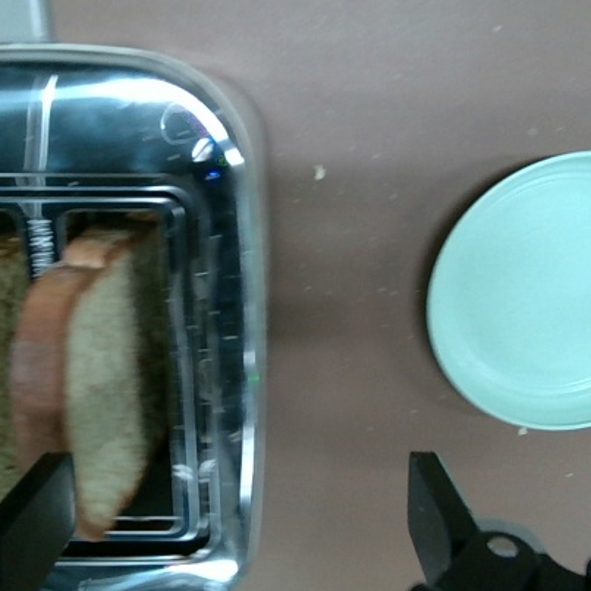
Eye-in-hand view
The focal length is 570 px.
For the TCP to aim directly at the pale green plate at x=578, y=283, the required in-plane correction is 22.0 cm to the right and 1.8 cm up.
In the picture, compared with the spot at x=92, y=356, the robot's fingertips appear lower.
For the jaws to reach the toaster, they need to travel 7.6 cm to the left, 9.9 cm up and 3.9 cm forward.
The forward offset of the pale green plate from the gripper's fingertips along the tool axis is 23.5 cm.
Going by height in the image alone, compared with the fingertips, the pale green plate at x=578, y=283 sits higher.
